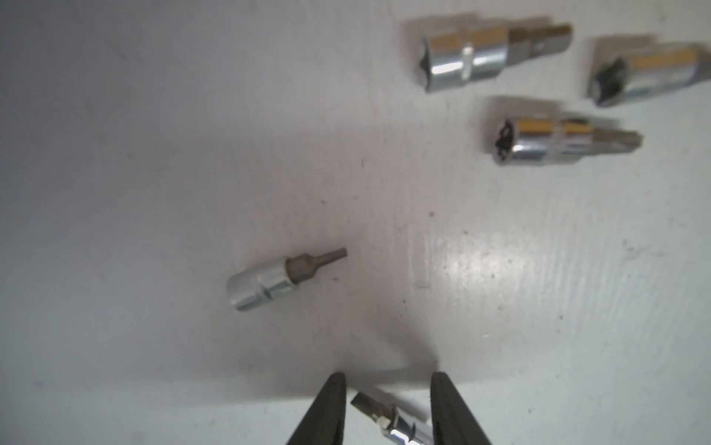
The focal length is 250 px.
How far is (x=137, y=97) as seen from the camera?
61 millimetres

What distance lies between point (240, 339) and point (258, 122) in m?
0.07

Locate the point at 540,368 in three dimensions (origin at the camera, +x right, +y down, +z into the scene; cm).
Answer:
(6.7, 5.0, 9.7)

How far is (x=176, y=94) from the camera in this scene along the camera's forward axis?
2.40 inches

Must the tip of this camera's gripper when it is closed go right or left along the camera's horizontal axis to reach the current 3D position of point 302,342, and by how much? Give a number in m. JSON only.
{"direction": "left", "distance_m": 0.023}

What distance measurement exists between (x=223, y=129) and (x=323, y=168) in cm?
2.7

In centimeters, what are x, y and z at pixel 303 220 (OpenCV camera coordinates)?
(-1.9, -0.3, 7.3)

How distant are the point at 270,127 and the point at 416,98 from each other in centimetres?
3.8

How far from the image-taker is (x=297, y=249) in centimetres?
7.6

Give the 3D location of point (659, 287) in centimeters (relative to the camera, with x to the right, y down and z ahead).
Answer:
(10.2, 1.8, 8.6)

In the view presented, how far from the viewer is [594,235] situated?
78 mm

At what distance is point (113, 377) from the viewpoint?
9.1 cm

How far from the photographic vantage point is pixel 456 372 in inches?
3.74

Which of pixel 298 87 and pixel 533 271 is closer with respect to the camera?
pixel 298 87

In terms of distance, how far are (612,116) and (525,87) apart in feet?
0.08

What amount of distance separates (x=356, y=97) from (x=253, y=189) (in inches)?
1.43

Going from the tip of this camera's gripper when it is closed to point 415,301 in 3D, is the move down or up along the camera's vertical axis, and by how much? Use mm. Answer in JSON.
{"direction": "up", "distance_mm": 28}

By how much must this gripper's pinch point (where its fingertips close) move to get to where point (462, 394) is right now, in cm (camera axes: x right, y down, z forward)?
(3.8, 1.0, 0.3)

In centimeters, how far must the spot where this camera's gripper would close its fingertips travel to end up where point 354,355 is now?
1.1

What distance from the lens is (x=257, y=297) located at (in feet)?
0.25

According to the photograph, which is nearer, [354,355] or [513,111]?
[513,111]

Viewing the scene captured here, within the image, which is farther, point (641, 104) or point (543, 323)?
point (543, 323)

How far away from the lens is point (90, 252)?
0.07 meters

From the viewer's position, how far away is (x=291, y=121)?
0.06 meters
